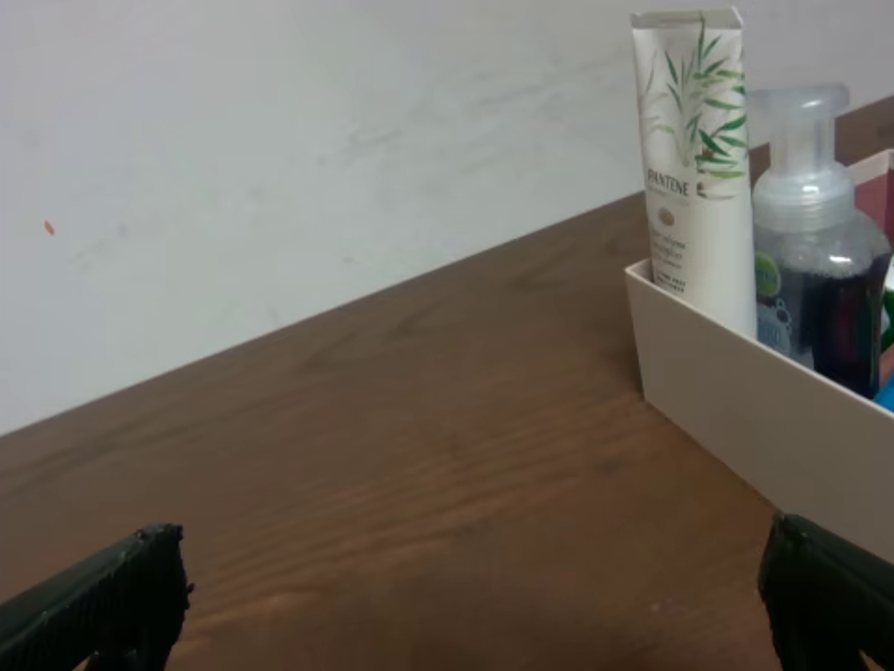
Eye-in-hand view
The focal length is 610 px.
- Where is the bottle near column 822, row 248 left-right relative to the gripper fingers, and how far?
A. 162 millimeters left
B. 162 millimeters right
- B. 162 millimeters right
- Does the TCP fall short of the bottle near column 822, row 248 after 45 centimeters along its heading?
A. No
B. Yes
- A. No
